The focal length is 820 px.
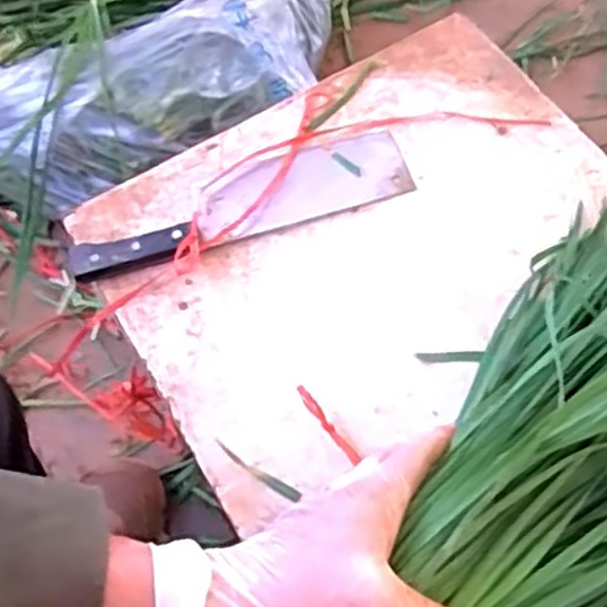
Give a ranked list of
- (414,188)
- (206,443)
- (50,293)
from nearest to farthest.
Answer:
(206,443) → (414,188) → (50,293)

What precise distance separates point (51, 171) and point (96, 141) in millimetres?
90

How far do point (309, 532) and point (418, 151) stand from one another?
38.3 centimetres

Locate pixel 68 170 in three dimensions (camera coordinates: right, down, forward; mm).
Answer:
(-275, -157, 989)

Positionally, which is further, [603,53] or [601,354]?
[603,53]

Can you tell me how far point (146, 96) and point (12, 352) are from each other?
357 millimetres

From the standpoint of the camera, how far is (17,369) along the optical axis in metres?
1.012

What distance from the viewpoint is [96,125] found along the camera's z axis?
923mm

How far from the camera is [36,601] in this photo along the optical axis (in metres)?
0.359

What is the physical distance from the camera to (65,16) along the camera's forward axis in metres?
1.029

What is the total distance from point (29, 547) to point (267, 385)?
253 mm

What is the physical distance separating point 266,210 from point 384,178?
0.101 meters

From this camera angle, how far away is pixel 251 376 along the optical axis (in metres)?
0.605

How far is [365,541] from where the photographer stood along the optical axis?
1.332 ft

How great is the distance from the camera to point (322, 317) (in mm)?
623

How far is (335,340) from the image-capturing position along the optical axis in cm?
61.1

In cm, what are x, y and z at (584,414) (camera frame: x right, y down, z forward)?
(15.5, 6.1, 44.5)

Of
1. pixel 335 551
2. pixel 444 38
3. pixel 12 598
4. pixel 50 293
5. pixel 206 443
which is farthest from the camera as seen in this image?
pixel 50 293

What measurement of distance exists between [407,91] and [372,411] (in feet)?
0.992

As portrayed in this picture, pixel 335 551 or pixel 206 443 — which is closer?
pixel 335 551

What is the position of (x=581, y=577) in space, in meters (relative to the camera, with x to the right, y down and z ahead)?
(0.152, 0.150, 0.439)

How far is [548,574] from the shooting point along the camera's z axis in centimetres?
43.9

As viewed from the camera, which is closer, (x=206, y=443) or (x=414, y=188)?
(x=206, y=443)
